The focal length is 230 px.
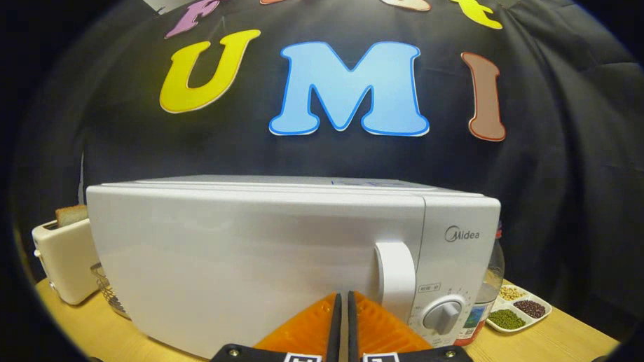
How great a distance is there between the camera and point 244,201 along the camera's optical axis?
0.138m

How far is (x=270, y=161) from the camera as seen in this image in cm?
49.5

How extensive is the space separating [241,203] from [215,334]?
14.1 centimetres

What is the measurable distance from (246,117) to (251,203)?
427 millimetres

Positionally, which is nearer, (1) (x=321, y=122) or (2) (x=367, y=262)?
(2) (x=367, y=262)

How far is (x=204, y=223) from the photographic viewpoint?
13.9 cm

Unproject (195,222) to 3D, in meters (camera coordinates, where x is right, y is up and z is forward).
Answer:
(-0.089, -0.030, 0.139)

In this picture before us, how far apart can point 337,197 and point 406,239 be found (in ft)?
0.183

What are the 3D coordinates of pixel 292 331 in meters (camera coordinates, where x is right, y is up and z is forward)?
(-0.017, -0.081, 0.086)

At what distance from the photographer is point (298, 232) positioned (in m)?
0.138

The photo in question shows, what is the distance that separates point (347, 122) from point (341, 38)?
0.933ft

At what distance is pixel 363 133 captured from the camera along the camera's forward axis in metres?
0.468

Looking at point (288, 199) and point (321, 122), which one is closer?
point (288, 199)

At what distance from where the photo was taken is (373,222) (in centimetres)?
13.8

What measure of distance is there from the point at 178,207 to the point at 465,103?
1.943 feet

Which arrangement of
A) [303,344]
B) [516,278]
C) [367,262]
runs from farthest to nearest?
[516,278] > [367,262] > [303,344]

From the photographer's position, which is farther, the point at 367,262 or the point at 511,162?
the point at 511,162

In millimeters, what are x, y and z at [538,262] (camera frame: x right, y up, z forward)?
(655, -268, 417)

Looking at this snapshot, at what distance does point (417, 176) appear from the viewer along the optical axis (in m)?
0.466

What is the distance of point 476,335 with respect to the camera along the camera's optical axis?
0.536 ft

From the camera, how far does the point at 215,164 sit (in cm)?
50.9

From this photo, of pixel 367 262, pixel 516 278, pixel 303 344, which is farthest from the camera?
pixel 516 278

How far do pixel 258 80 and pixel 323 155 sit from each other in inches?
10.70
